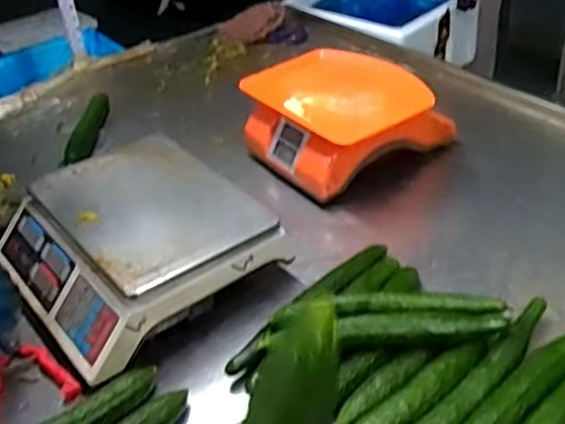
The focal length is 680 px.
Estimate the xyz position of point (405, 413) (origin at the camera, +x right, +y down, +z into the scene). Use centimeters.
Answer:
(12.9, 21.1, 71.7)

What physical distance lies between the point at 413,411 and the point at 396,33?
3.896 feet

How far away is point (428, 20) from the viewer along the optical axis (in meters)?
1.707

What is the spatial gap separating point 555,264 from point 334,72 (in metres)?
0.489

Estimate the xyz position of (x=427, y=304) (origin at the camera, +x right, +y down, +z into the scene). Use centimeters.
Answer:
(17.1, 10.9, 80.4)

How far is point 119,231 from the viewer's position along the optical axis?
3.131 ft

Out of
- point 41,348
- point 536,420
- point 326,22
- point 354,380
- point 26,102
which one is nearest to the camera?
point 536,420

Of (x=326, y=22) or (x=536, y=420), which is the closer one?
(x=536, y=420)

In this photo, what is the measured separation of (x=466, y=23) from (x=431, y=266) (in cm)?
112.4

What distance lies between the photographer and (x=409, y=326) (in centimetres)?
76.9

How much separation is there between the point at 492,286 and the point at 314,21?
109.4 cm

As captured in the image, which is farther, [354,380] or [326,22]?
[326,22]

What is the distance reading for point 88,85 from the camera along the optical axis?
1619 mm

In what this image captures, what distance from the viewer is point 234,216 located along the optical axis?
3.396ft

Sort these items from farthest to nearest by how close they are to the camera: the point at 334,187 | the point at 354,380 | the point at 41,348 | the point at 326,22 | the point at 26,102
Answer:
1. the point at 326,22
2. the point at 26,102
3. the point at 334,187
4. the point at 41,348
5. the point at 354,380

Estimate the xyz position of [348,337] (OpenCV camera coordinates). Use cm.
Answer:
(7.3, 13.8, 75.2)

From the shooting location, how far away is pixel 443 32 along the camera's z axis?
5.843 ft

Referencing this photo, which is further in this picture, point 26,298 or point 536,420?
point 26,298

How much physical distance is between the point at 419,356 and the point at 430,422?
8.7cm

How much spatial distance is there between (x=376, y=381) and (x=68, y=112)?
3.585ft

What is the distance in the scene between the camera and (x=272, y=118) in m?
1.184

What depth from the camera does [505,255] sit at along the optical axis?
3.161 feet

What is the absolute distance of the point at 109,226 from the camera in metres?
0.953
